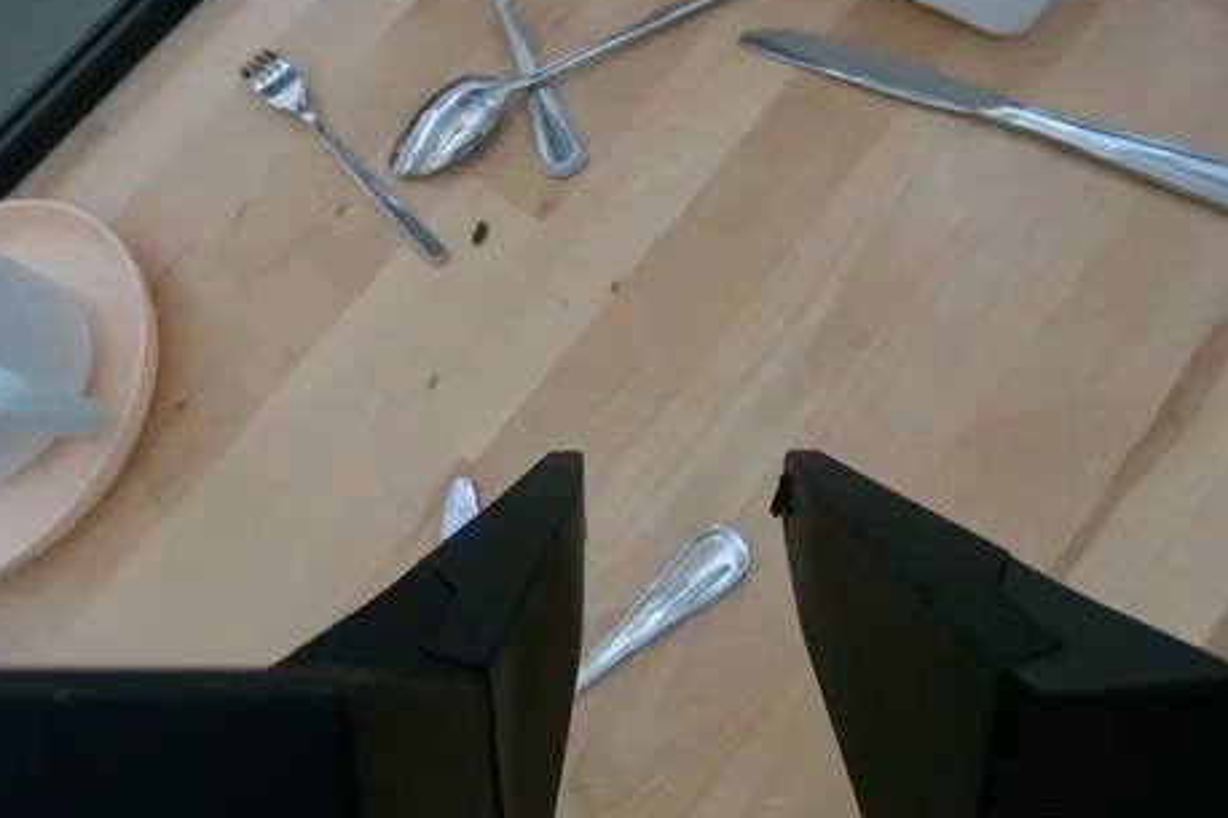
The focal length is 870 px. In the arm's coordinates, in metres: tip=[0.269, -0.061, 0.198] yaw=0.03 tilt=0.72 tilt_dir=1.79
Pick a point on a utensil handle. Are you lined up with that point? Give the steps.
Utensil handle: pixel (666, 599)
Where the gripper would land if lowered vertically: (726, 604)
Offset right in the image: about -0.021 m
Offset up in the image: about 0.002 m
Image right, in the arm's axes = (cos(yaw), sin(yaw)) = (cos(0.03), sin(0.03)) = (1.000, 0.030)
Image up, in the arm's axes = (-sin(yaw), cos(yaw)) = (-0.030, 1.000)
Move = offset right * image right + offset up * image up = -0.021 * (1.000, 0.030) + 0.002 * (-0.030, 1.000) = (-0.021, 0.001) m
Goal = tip + move = (0.269, -0.061) + (-0.021, 0.001) = (0.248, -0.060) m
Length of the move = sqrt((-0.021)^2 + 0.001^2) = 0.021 m
Lined up (within 0.02 m)? 0.021 >= 0.02, so no
